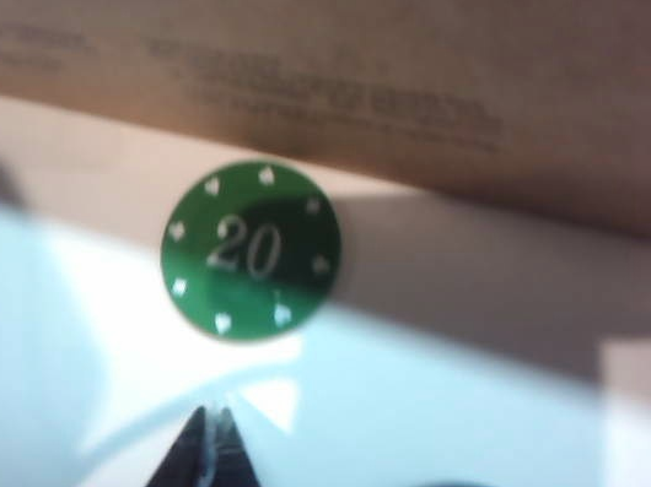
in-plane offset from the tool axis to the chip located at (249, 249): right by 5 mm, up by 11 mm
